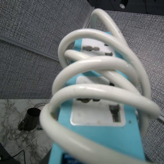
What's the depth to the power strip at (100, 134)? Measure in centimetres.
5.5 centimeters.
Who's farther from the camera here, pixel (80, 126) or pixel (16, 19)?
Pixel (16, 19).
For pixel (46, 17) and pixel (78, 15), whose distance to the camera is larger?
Pixel (78, 15).
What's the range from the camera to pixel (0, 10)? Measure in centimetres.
61.1 centimeters.
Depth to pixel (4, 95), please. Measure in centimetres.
83.1 centimeters.
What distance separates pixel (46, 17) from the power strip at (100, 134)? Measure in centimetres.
88.4 centimeters.
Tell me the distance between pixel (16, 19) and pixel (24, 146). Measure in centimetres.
72.2 centimeters.
